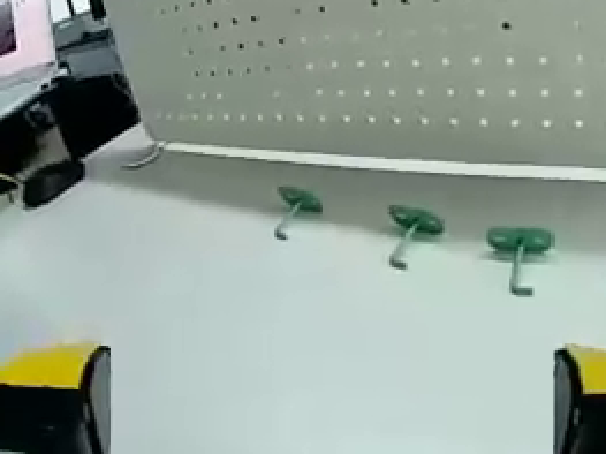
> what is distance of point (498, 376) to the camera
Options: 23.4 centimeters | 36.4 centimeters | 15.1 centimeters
23.4 centimeters
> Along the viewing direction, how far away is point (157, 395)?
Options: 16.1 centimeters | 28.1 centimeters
28.1 centimeters
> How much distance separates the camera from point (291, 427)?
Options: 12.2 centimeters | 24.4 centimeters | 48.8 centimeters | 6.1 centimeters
24.4 centimeters
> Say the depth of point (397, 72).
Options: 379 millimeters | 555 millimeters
379 millimeters
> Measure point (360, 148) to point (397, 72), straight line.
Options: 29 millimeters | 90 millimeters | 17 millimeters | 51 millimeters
90 millimeters
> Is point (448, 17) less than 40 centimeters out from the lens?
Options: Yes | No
Yes
